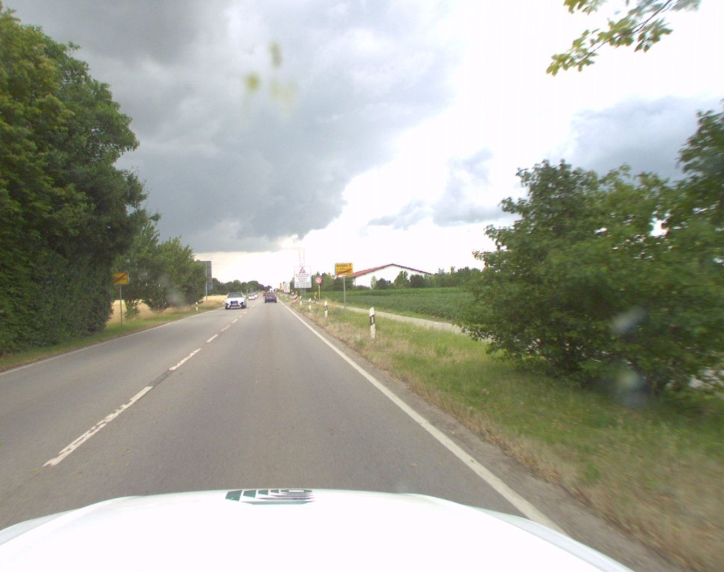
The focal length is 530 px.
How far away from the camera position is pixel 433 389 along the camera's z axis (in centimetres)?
779

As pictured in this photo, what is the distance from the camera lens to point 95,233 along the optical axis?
16637 mm

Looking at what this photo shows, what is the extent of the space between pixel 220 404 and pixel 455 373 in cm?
413

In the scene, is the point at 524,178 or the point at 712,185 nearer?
the point at 712,185

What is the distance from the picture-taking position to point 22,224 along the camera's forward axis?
43.0 ft

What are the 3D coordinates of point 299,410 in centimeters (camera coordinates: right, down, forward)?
(-85, 158, 679)

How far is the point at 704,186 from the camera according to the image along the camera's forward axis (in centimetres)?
611

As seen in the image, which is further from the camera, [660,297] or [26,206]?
[26,206]

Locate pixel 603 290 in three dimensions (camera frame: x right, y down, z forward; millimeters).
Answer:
(2280, 48, 5778)

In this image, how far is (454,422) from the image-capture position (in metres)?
6.34

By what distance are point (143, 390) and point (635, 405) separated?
6.55 m

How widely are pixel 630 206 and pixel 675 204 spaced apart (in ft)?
2.99

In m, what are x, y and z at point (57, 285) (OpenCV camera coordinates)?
(-10.38, -0.01, 16.30)

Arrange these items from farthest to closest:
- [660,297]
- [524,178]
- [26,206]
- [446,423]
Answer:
1. [26,206]
2. [524,178]
3. [446,423]
4. [660,297]

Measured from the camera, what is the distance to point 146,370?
33.6 feet

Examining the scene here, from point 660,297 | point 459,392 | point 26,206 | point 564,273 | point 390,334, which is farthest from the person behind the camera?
point 390,334

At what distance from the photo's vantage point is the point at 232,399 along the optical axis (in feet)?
24.0

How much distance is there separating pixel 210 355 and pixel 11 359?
558 cm

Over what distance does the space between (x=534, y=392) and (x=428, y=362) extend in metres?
3.31

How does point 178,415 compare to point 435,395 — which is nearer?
point 178,415

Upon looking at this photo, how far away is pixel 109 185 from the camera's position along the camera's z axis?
1609cm

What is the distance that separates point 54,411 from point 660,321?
6998 millimetres

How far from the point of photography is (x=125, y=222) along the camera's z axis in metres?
19.3
